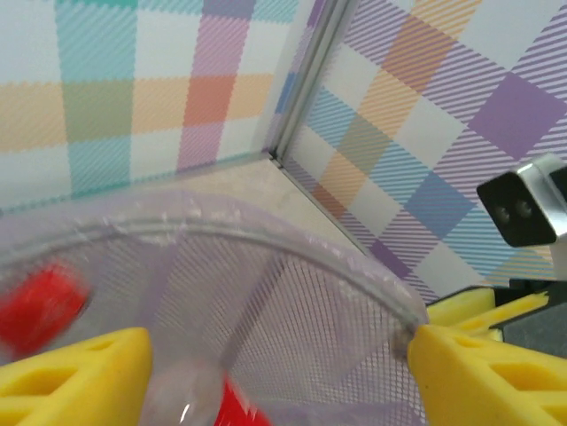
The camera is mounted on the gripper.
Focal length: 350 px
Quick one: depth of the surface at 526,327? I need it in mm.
Roughly 129 millimeters
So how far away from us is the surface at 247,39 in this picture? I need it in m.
Roughly 0.538 meters
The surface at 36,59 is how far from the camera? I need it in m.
Roughly 0.370 meters
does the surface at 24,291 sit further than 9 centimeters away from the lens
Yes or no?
Yes
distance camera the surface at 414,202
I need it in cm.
Roughly 61.6 centimeters
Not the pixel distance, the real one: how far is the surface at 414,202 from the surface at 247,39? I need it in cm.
Roughly 39.1 centimeters
